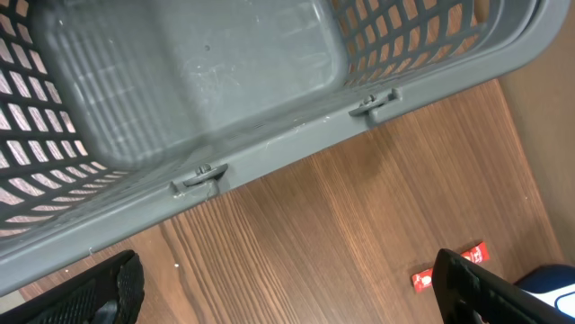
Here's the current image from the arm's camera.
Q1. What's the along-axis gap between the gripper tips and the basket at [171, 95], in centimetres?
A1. Roughly 31.0 centimetres ahead of the tips.

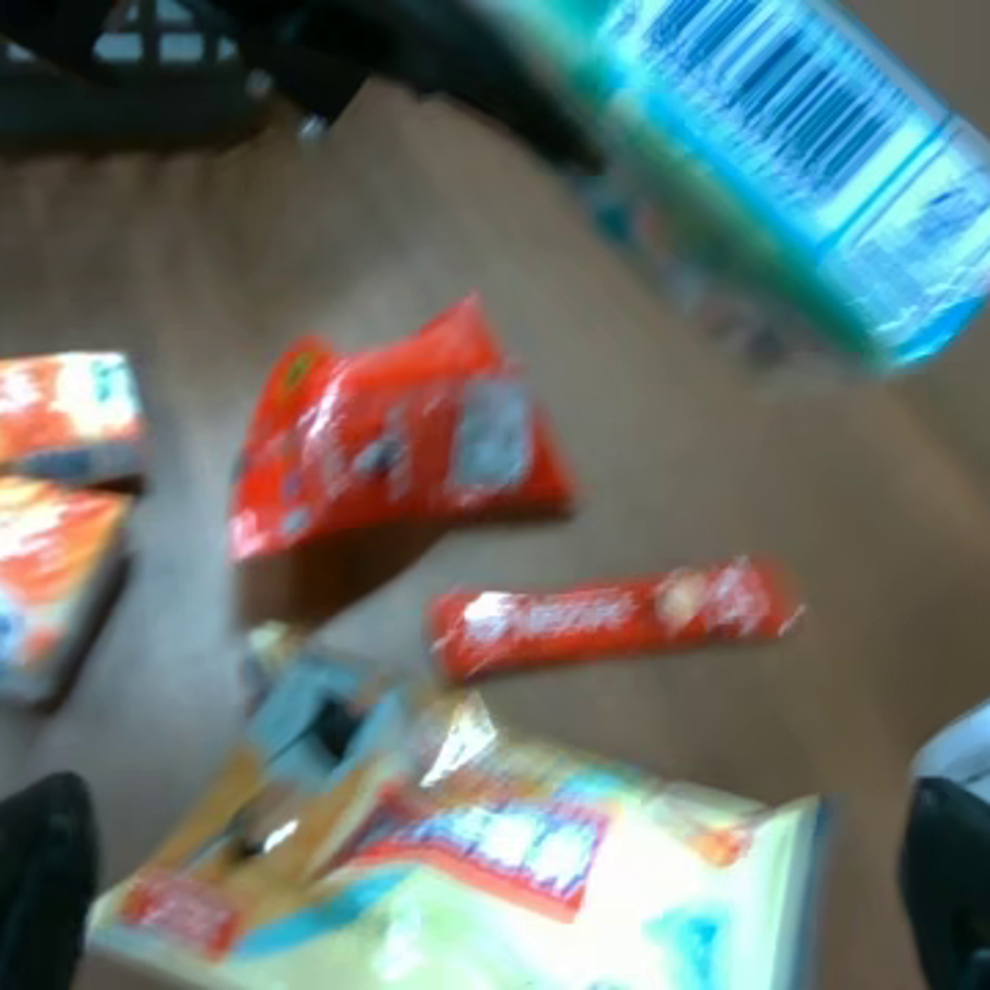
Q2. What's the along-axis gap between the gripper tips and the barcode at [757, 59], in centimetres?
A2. Roughly 2.8 centimetres ahead of the tips.

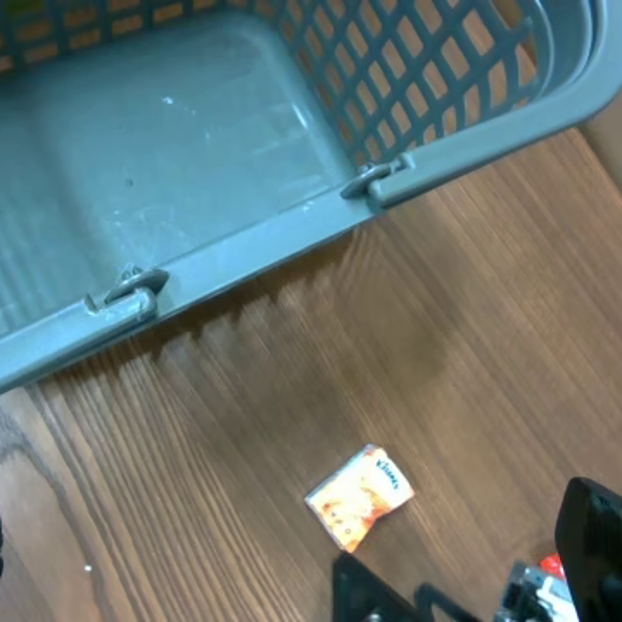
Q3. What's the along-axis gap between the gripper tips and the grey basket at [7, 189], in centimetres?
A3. Roughly 36.4 centimetres ahead of the tips.

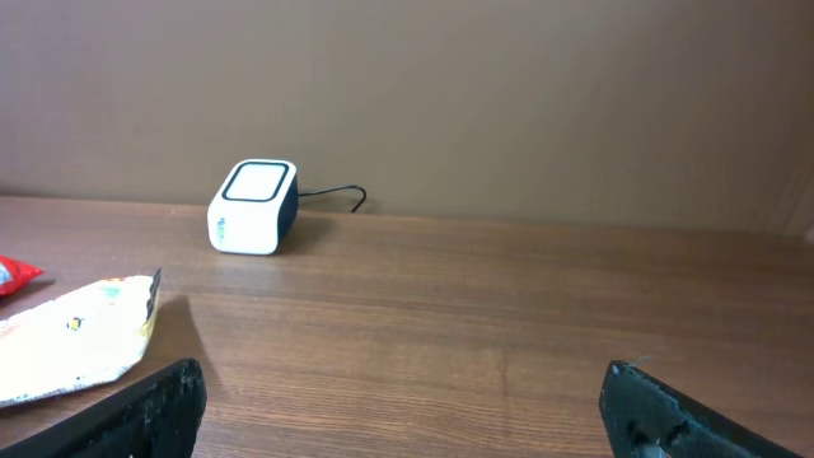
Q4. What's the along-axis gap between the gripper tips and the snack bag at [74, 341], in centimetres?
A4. Roughly 17.2 centimetres ahead of the tips.

